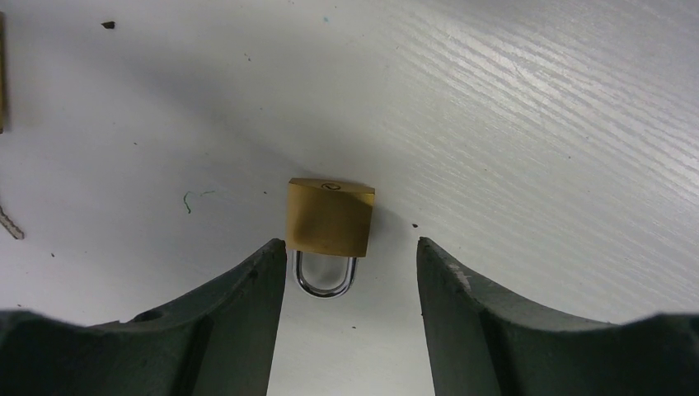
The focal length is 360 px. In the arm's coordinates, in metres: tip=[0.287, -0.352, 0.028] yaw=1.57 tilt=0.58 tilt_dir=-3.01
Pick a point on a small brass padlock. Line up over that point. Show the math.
Small brass padlock: at (330, 205)
Where the gripper would land: (351, 239)
Offset right in the picture ≈ -0.009 m
Offset up in the picture ≈ 0.015 m
Picture right, in the arm's axes = (cos(yaw), sin(yaw)) = (cos(1.57), sin(1.57)) = (0.001, 1.000)
Picture up, in the arm's axes = (-sin(yaw), cos(yaw)) = (-1.000, 0.001)
Move = offset right × picture right + offset up × picture up = -0.009 × (0.001, 1.000) + 0.015 × (-1.000, 0.001) = (-0.015, -0.009) m
New position = tip + move = (0.287, -0.352) + (-0.015, -0.009) = (0.272, -0.361) m
Length of the move = √((-0.015)² + (-0.009)²) = 0.017 m
Lined up already (within 0.02 m)? 0.017 < 0.02, so yes
